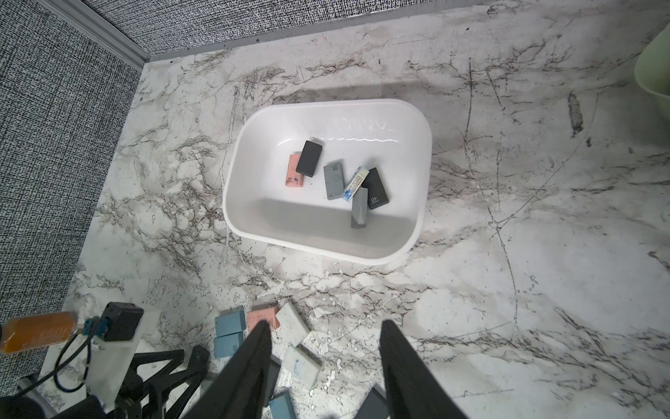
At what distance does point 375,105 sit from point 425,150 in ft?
0.243

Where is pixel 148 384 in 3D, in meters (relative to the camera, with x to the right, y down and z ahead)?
(-0.211, 0.201, 0.279)

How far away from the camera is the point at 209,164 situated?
431 millimetres

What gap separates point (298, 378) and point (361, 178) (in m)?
0.237

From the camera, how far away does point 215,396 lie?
60 mm

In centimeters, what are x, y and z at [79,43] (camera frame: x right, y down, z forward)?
(-53.9, -32.4, 51.1)

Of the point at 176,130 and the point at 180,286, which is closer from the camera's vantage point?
the point at 180,286

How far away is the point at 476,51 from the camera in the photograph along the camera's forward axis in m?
0.295

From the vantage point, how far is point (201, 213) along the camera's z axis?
412 millimetres

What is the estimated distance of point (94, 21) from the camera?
0.525 metres

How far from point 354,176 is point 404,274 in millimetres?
123

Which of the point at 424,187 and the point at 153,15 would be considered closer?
the point at 424,187

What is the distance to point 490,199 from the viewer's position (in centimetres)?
25.6

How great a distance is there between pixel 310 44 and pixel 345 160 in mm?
218

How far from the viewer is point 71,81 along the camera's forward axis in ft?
1.666

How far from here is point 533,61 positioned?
0.269 meters

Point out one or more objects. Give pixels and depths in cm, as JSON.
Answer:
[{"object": "white storage box", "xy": [318, 228], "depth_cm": 32.2}]
